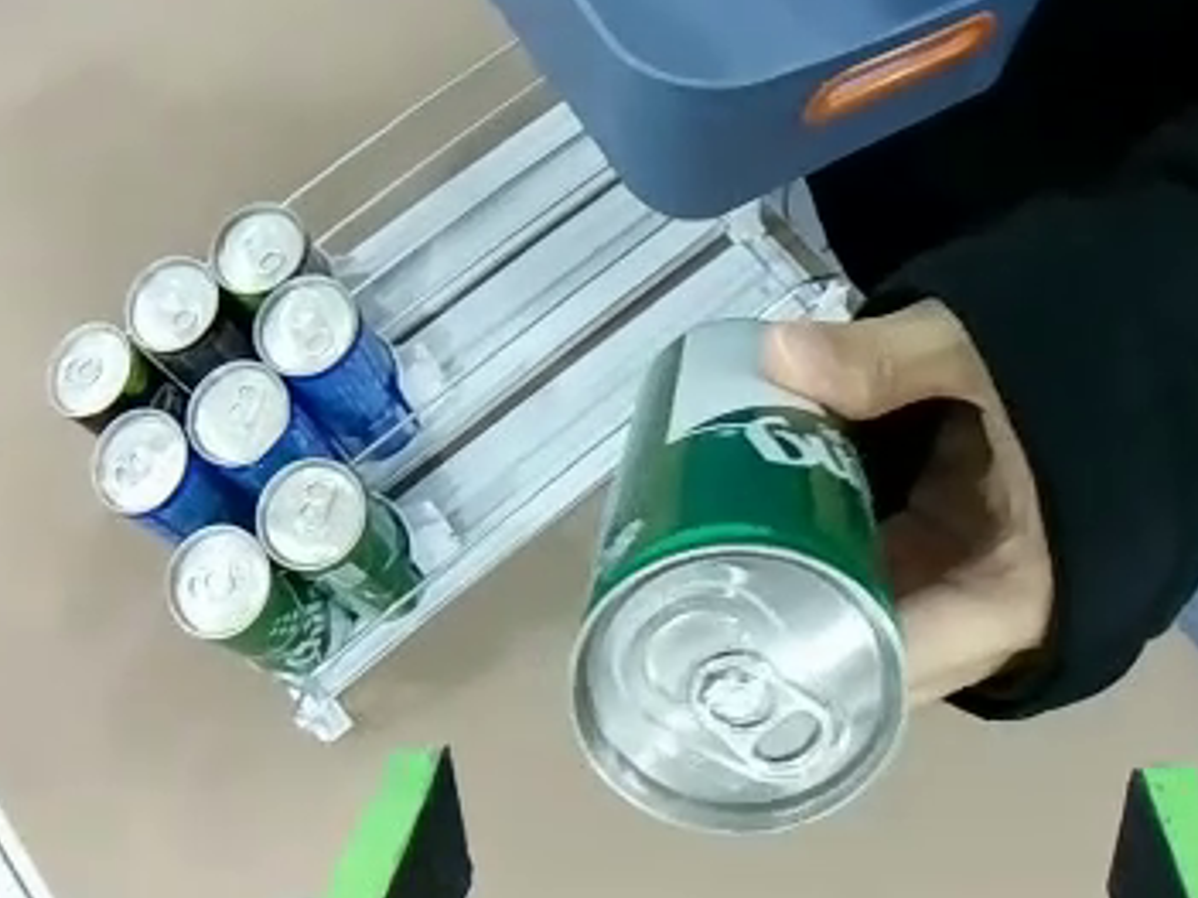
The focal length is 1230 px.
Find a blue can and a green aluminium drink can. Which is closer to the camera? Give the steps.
Blue can: at (329, 353), depth ≈ 55.0 cm
Green aluminium drink can: at (738, 653), depth ≈ 21.0 cm
Compare the depths: 21.0 < 55.0
Closer: green aluminium drink can
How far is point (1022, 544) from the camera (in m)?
0.307
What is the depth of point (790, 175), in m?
0.462
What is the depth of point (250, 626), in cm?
51.0
